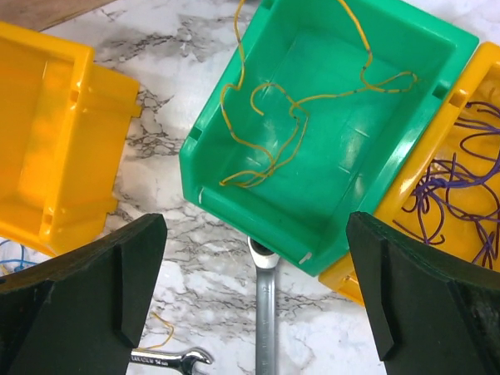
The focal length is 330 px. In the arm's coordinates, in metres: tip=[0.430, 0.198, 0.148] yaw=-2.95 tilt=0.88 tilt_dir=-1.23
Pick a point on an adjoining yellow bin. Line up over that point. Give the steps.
Adjoining yellow bin: pixel (67, 108)
Where the gripper would land: (287, 199)
Gap right in the picture ≈ -0.140 m
Gap up in the picture ≈ 0.067 m
Picture right, in the arm's axes = (cos(yaw), sin(yaw)) = (cos(-2.95), sin(-2.95)) = (-0.982, -0.190)
Picture up, in the arm's axes = (-sin(yaw), cos(yaw)) = (0.190, -0.982)
Move = gap right × picture right + gap up × picture up = -0.140 × (-0.982, -0.190) + 0.067 × (0.190, -0.982) = (0.150, -0.039) m
Target = tip + move = (0.430, 0.198) + (0.150, -0.039) = (0.580, 0.159) m
Distance to move = √(0.150² + (-0.039)²) = 0.155 m
Lined up to begin with (within 0.02 m)? 0.155 ≥ 0.02, so no
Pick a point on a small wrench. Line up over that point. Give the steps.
Small wrench: pixel (181, 362)
Where the gripper would land: (287, 199)
Gap right in the picture ≈ -0.099 m
Gap up in the picture ≈ -0.151 m
Picture right, in the arm's axes = (cos(yaw), sin(yaw)) = (cos(-2.95), sin(-2.95)) = (-0.982, -0.190)
Picture up, in the arm's axes = (-sin(yaw), cos(yaw)) = (0.190, -0.982)
Move = gap right × picture right + gap up × picture up = -0.099 × (-0.982, -0.190) + (-0.151) × (0.190, -0.982) = (0.069, 0.167) m
Target = tip + move = (0.430, 0.198) + (0.069, 0.167) = (0.499, 0.365) m
Distance to move = √(0.069² + 0.167²) = 0.181 m
Lined up to begin with (within 0.02 m)? 0.181 ≥ 0.02, so no
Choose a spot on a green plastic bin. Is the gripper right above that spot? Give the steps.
Green plastic bin: pixel (302, 40)
Where the gripper would land: (287, 199)
Gap right in the picture ≈ 0.014 m
Gap up in the picture ≈ 0.129 m
Picture right, in the arm's axes = (cos(yaw), sin(yaw)) = (cos(-2.95), sin(-2.95)) = (-0.982, -0.190)
Picture up, in the arm's axes = (-sin(yaw), cos(yaw)) = (0.190, -0.982)
Move = gap right × picture right + gap up × picture up = 0.014 × (-0.982, -0.190) + 0.129 × (0.190, -0.982) = (0.011, -0.129) m
Target = tip + move = (0.430, 0.198) + (0.011, -0.129) = (0.441, 0.069) m
Distance to move = √(0.011² + (-0.129)²) = 0.129 m
Lined up (within 0.02 m)? 0.129 ≥ 0.02, so no
